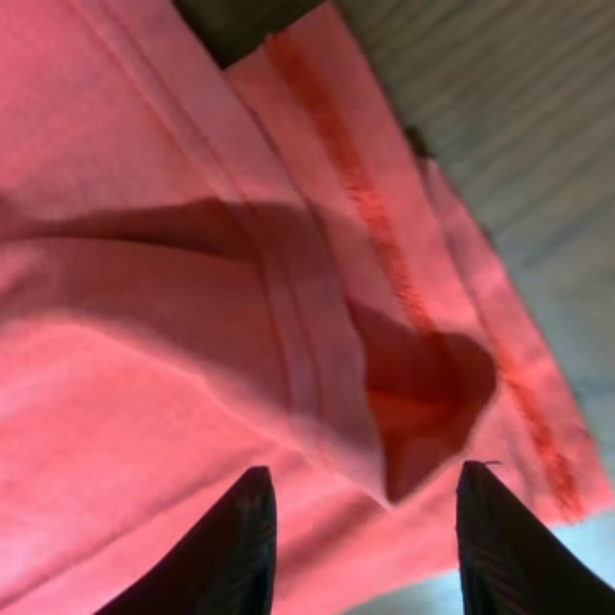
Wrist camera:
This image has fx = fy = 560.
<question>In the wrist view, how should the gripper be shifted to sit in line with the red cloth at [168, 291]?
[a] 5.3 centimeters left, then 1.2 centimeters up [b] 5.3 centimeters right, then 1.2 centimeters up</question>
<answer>a</answer>
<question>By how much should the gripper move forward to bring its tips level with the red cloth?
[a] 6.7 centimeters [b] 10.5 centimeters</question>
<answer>a</answer>
